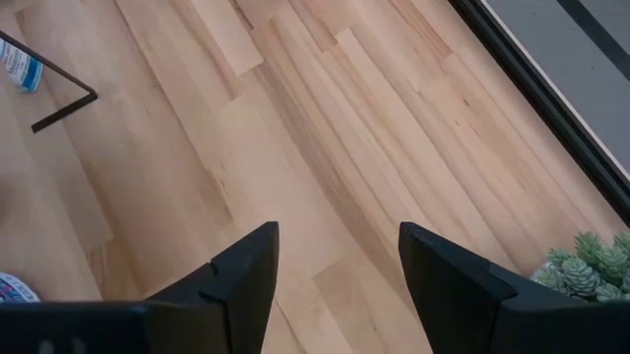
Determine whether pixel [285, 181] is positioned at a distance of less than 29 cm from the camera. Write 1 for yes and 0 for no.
0

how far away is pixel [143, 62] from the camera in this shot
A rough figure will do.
It's about 44 cm away.

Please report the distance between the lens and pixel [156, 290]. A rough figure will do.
Approximately 38 cm.

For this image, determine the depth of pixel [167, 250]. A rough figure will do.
Looks like 39 cm.

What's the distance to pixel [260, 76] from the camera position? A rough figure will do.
It's roughly 42 cm from the lens.

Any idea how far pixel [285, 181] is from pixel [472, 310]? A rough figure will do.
Best guess: 33 cm.

